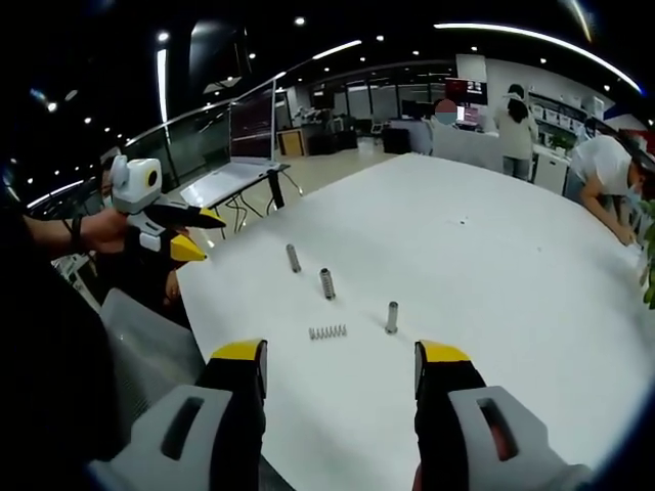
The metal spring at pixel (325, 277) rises 5.4 centimetres from the tabletop.
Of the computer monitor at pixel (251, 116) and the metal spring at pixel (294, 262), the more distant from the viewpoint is the computer monitor.
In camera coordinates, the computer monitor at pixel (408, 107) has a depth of 422.9 centimetres.
